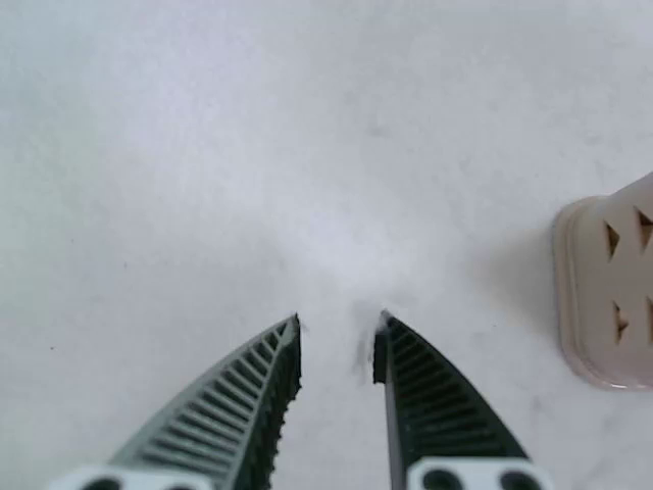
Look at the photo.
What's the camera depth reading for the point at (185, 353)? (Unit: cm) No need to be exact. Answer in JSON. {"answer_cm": 17}
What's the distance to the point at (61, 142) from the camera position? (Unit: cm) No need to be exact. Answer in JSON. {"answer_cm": 19}
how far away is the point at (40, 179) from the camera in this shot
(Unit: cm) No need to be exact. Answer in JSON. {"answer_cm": 19}
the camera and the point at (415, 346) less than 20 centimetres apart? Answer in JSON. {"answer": true}
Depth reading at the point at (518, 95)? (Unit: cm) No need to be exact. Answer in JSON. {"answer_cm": 20}
